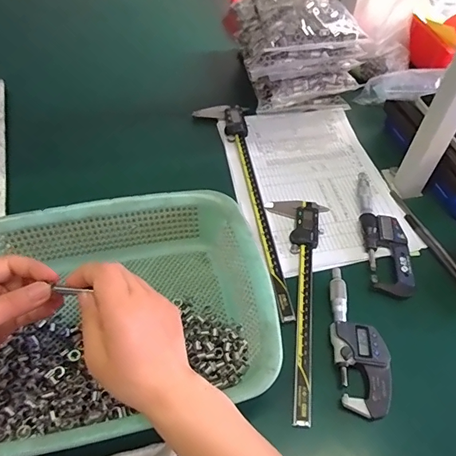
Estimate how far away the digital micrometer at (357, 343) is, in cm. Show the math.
Edge pixels: (340, 270), (367, 419)
Actual size ≈ 16.4 cm
Size in the image = sqrt((367 - 340)^2 + (419 - 270)^2) = 151 px
Focal length ≈ 420 px
Distance from the camera = focal length * actual size / size in the image = 420 * 16.4 / 151 = 45.6 cm
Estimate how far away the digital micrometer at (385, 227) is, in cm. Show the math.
Edge pixels: (365, 173), (388, 295)
Actual size ≈ 16.0 cm
Size in the image = sqrt((388 - 365)^2 + (295 - 173)^2) = 124 px
Distance from the camera = focal length * actual size / size in the image = 420 * 16.0 / 124 = 54.2 cm
